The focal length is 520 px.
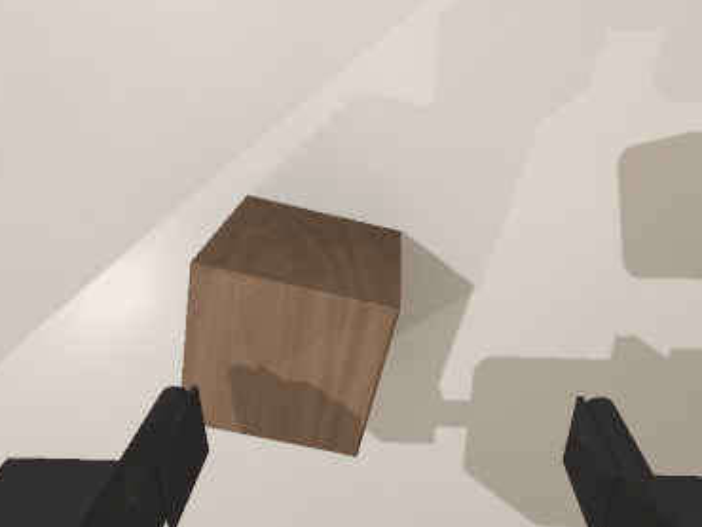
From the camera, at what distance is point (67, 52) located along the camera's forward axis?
0.14 metres

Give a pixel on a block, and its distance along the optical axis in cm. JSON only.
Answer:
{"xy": [291, 323], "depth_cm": 11.3}

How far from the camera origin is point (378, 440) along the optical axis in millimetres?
186

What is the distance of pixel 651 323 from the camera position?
15.5cm

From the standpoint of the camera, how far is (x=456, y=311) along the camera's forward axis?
0.524 feet

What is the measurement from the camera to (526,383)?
0.17 meters

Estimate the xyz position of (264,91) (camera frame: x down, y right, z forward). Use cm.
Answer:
(-4.4, -2.2, 13.6)

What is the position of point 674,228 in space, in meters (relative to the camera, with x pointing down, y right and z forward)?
(-0.010, 0.092, 0.141)

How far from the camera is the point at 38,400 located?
0.19 metres

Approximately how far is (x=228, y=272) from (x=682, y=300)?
13.3cm

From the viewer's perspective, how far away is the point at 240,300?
0.11 metres

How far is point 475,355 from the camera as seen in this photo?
166 millimetres
